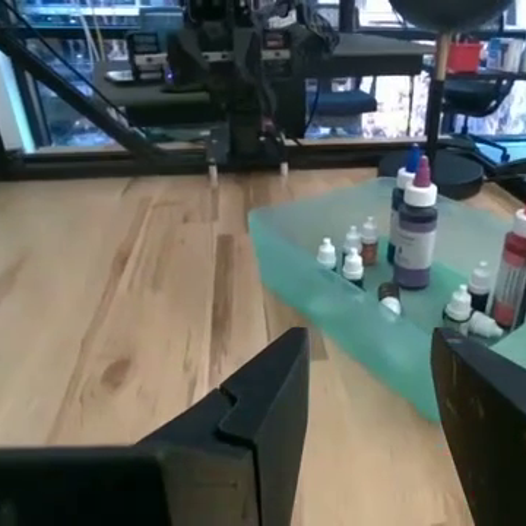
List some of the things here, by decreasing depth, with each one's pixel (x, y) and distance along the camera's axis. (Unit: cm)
small white-capped dropper bottle: [368, 231], 48.3 cm
small white-capped dropper bottle: [352, 238], 45.4 cm
blue paint bottle: [406, 173], 43.2 cm
small white-capped dropper bottle: [326, 254], 42.1 cm
purple paint bottle: [418, 214], 40.9 cm
small white-capped dropper bottle: [482, 325], 37.2 cm
small white-capped dropper bottle: [456, 314], 36.7 cm

